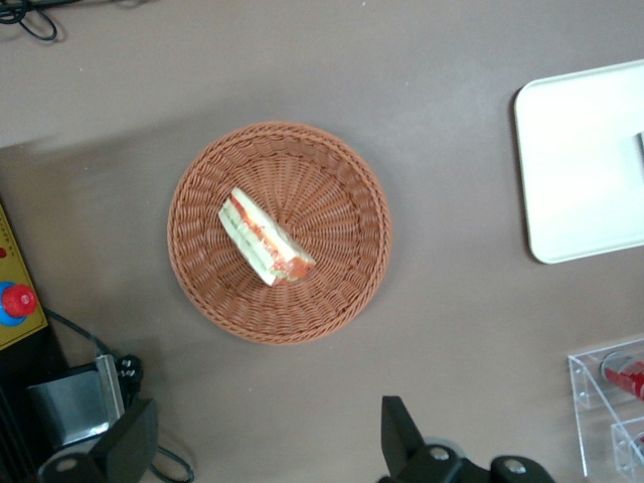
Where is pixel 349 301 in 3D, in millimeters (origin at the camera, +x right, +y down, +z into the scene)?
(34, 75, 537)

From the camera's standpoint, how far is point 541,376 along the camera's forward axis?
24.17 inches

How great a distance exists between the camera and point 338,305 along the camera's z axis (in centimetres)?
54.5

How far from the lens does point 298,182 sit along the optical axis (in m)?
0.540

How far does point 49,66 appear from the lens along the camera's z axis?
0.520 metres

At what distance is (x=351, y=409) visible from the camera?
60.7 centimetres

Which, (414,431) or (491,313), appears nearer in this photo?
(414,431)

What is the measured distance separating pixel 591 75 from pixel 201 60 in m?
0.547

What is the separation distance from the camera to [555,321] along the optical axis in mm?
603

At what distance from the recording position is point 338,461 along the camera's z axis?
617mm

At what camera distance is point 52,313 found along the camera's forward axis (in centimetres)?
55.8

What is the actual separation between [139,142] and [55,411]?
0.382m

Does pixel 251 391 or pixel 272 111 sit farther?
pixel 251 391

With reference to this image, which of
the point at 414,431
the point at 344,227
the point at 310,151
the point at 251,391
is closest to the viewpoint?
the point at 414,431

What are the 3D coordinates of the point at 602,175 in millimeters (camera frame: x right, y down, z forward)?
(410, -105, 573)

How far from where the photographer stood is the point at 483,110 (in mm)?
554

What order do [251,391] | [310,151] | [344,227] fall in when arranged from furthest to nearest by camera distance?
1. [251,391]
2. [344,227]
3. [310,151]

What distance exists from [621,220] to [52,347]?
0.862 m

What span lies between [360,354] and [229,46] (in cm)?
47.8

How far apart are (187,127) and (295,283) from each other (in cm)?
26.4

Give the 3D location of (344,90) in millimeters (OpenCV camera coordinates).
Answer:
(28, -217, 541)

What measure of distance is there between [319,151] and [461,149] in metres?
0.209
